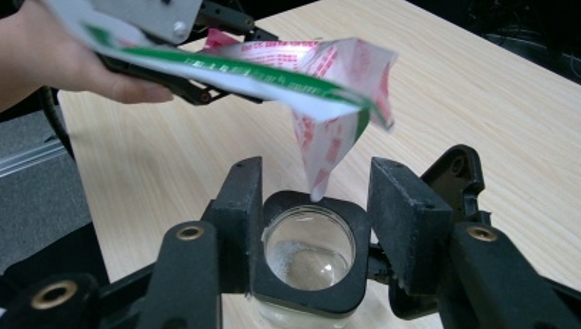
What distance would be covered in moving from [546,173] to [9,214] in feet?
4.523

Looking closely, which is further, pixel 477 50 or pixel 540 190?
pixel 477 50

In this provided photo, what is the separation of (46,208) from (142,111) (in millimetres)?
899

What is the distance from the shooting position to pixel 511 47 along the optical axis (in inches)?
60.50

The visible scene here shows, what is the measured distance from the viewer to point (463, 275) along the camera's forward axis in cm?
6.2

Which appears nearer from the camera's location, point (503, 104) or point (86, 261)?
point (86, 261)

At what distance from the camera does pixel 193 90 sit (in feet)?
0.675

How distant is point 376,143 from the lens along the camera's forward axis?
0.358 meters

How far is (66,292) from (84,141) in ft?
1.232

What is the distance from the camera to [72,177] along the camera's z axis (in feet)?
3.586

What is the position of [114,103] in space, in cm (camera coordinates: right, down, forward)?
(-23.4, -8.2, 40.9)

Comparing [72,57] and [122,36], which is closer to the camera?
[122,36]

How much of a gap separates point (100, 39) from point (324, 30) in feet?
1.470

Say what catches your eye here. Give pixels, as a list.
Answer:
- small glass jar [309, 251]

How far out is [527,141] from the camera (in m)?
0.356

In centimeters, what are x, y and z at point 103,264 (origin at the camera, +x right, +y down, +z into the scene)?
(-20.8, 11.1, 34.2)

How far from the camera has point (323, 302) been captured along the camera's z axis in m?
0.172

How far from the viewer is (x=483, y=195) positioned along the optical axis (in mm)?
312
